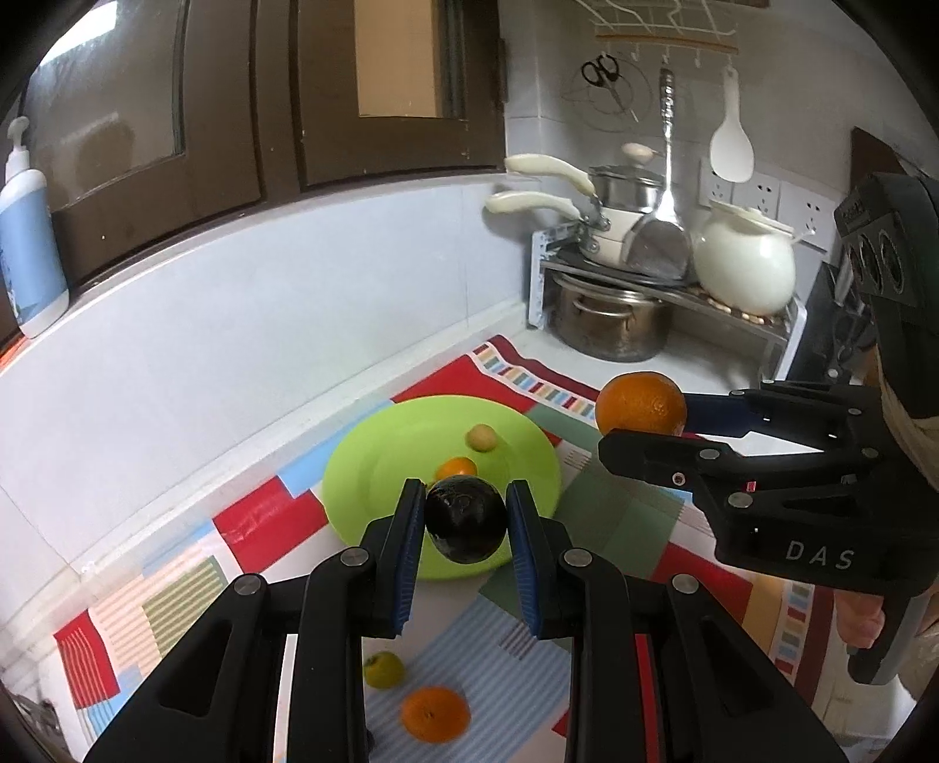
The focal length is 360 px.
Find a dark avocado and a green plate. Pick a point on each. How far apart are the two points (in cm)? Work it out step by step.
Dark avocado: pixel (465, 520), depth ≈ 10.9 cm
Green plate: pixel (353, 470), depth ≈ 33.2 cm
Offset in the image plane ≈ 11.2 cm
Depth offset = 33.2 - 10.9 = 22.3 cm
Straight-line distance = sqrt(offset in the image plane^2 + depth offset^2) = sqrt(11.2^2 + 22.3^2) = 25.0 cm
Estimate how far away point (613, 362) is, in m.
0.50
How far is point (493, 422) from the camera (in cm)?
38.1
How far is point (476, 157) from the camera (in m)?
0.46
